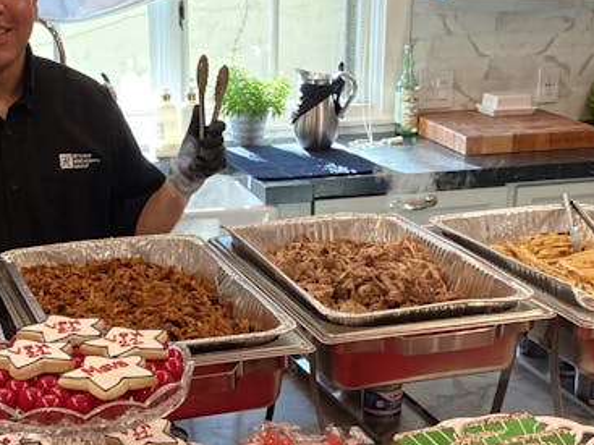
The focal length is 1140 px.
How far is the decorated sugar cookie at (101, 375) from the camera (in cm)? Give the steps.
Endpoints: (58, 378), (156, 378)
True size ≈ 10.1 cm
Size in pixels = 156 - 58 = 98 px
Distance from the camera = focal length * true size / size in pixels = 1140 * 10.1 / 98 = 117.5 cm
